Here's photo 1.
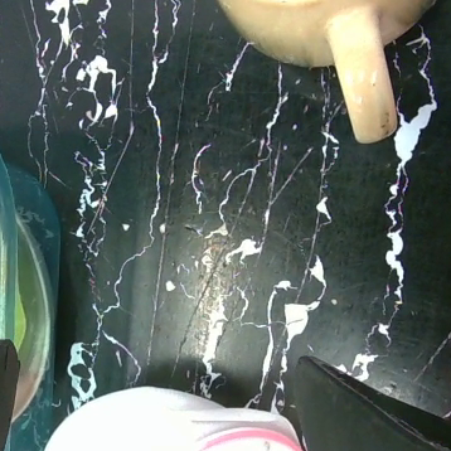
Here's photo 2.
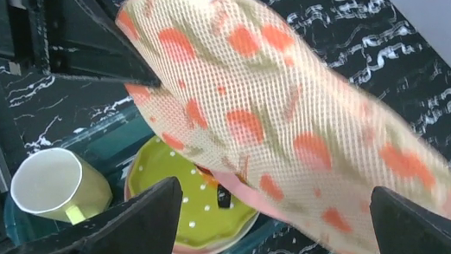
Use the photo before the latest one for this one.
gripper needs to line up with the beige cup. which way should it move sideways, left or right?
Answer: right
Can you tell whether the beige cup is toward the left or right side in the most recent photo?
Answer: left
